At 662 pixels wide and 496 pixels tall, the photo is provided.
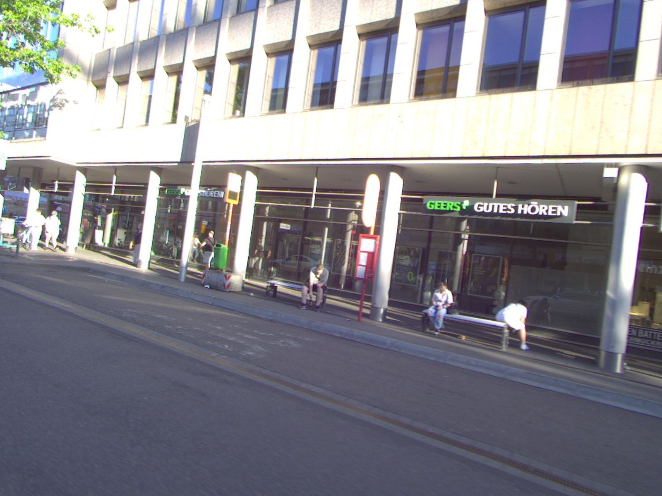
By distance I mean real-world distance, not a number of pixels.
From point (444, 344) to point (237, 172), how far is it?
9.69m

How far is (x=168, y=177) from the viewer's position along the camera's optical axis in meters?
18.1

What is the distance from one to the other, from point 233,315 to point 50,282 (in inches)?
208

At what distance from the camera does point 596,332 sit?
1026 centimetres

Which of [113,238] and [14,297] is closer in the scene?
[14,297]

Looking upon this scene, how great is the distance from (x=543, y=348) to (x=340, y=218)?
33.1 ft

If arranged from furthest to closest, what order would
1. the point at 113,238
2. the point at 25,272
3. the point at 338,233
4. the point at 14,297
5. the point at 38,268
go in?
the point at 113,238 > the point at 338,233 > the point at 38,268 > the point at 25,272 > the point at 14,297

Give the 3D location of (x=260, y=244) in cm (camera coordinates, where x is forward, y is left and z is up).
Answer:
(2058, 348, 14)

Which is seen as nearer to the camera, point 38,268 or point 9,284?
point 9,284

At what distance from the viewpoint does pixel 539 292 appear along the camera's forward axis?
1111 centimetres

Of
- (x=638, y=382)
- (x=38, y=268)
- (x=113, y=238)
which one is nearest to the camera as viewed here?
(x=638, y=382)

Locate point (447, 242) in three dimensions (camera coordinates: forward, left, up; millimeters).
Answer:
(14391, -4162, 187)

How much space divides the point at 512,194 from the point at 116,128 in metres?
15.7

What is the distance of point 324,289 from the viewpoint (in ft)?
35.1

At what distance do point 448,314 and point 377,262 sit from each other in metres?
2.17

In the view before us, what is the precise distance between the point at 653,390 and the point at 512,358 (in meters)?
2.15

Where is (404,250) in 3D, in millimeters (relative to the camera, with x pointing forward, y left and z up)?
(13715, -2484, -69)

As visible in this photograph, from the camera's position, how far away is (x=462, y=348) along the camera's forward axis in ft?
25.3

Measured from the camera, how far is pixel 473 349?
7854 millimetres

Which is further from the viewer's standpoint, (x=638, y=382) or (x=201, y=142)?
(x=201, y=142)

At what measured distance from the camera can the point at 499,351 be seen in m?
8.13

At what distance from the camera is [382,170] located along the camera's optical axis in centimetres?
1096

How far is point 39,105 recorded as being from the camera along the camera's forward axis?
1961 cm
